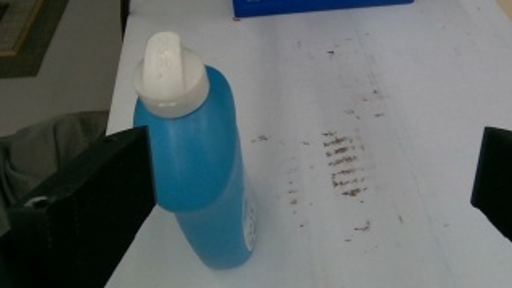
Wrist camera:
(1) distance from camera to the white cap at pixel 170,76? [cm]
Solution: About 15.6 cm.
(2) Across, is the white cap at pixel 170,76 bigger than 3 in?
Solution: No.
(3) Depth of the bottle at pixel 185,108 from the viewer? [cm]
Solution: About 16.2 cm.
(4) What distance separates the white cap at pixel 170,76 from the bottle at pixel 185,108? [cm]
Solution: About 1.6 cm.
